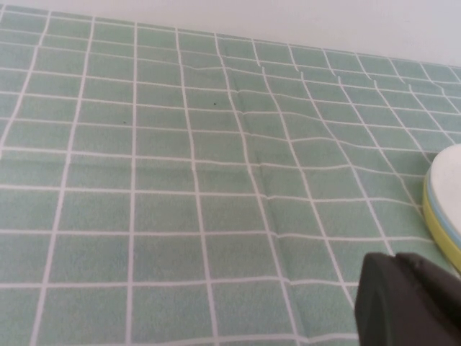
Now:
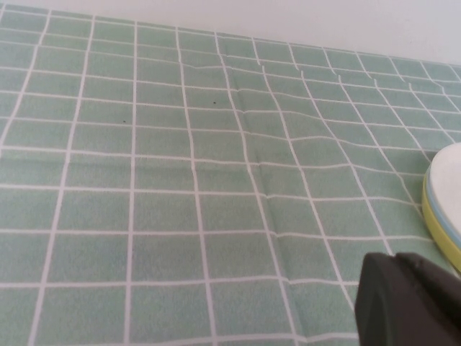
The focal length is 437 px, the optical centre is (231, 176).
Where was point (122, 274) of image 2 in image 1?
[123, 275]
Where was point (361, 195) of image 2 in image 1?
[362, 196]
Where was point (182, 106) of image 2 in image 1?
[182, 107]
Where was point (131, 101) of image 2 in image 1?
[131, 102]
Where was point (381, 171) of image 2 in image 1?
[381, 172]
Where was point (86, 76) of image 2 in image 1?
[86, 77]
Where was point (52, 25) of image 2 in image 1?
[52, 26]
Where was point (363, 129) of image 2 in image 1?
[363, 130]
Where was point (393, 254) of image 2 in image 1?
[394, 255]
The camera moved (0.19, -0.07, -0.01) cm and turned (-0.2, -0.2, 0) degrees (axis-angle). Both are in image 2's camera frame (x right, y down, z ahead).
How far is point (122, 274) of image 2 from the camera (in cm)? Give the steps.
In image 1: (123, 275)
Lens distortion: small
With the camera's turn undone = (123, 275) rotated by (0.2, 0.2, 0) degrees = (125, 273)
Shift in x = 125 - 122 = 3 px, too small to triangulate
Depth ≈ 26.7 cm
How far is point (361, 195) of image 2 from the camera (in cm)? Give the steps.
In image 1: (362, 196)
Lens distortion: small
With the camera's turn undone = (362, 196) rotated by (0.2, 0.2, 0) degrees = (364, 194)
Shift in x = 364 - 361 = 3 px, too small to triangulate
Depth ≈ 36.7 cm
